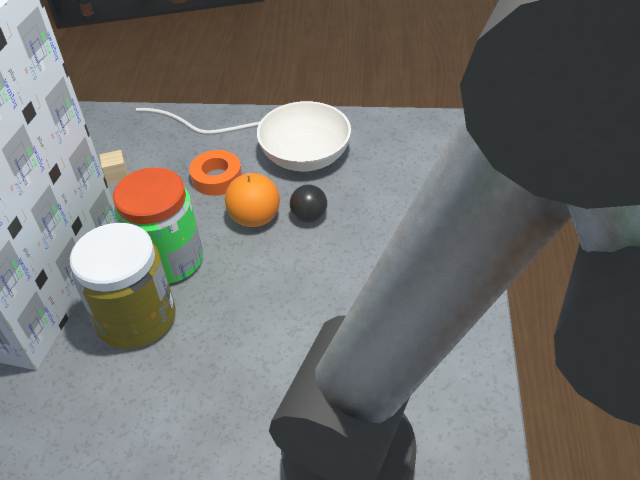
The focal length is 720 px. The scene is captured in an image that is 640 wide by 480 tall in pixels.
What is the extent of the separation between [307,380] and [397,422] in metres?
0.074

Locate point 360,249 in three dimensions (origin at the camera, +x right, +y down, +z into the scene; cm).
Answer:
(4.5, 1.0, 79.7)

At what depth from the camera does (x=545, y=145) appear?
25.6 centimetres

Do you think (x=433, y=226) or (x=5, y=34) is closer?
(x=433, y=226)

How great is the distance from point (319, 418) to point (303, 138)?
0.496 metres

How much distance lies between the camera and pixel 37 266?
68.1 centimetres

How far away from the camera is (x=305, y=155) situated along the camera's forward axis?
0.900 metres

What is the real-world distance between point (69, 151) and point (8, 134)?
9.4 cm

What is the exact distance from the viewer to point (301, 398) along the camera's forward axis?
0.512 m

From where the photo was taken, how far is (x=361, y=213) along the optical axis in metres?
0.834

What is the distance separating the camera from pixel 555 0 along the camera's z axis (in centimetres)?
21.8

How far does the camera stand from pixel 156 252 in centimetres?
68.9

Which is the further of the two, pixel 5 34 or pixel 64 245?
pixel 64 245

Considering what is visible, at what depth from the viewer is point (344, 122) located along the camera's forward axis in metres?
0.894

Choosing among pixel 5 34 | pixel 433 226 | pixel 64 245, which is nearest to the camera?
pixel 433 226

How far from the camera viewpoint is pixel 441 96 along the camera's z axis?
7.886 ft

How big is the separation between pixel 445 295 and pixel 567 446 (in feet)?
4.416

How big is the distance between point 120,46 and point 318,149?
2.004 m

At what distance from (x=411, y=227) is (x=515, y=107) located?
0.385 ft

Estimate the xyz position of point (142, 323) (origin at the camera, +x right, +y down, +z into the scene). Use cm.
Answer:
(-16.8, 7.9, 69.3)

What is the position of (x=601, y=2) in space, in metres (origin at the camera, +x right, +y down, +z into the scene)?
(0.084, -0.071, 0.212)

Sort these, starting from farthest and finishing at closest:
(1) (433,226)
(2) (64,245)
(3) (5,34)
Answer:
(2) (64,245), (3) (5,34), (1) (433,226)
